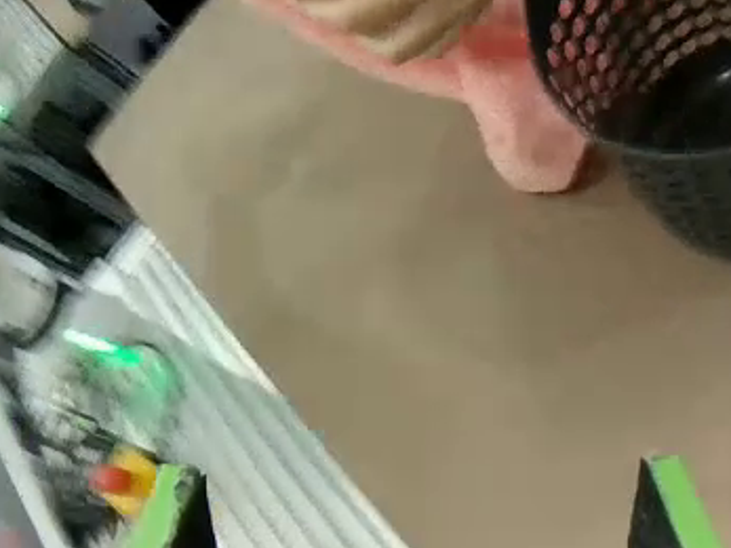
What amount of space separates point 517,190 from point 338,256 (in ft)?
0.65

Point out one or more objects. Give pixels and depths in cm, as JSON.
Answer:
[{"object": "towel", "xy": [508, 95], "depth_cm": 66.0}, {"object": "basket", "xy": [729, 72], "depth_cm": 59.1}]

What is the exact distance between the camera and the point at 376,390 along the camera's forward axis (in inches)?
26.91

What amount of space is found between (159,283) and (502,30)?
71.9 cm

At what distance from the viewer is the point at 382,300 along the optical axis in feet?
2.37

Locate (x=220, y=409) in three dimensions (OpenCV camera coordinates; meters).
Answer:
(-0.191, 0.177, 0.974)

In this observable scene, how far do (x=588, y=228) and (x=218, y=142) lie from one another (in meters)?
0.54

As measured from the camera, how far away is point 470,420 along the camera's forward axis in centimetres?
62.1

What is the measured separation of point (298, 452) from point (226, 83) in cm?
51.4

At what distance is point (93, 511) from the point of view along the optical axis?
101.7cm

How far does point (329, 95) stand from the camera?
0.90 m

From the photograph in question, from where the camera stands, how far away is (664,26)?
0.56 meters

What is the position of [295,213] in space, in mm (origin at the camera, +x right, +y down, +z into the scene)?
(-77, -66, 840)

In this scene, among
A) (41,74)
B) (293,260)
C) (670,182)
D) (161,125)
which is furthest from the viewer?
(41,74)

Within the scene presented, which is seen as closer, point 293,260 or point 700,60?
point 700,60

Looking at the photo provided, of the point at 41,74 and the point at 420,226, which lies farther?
the point at 41,74

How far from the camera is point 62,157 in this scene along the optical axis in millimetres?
2202

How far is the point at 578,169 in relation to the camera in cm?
66.1
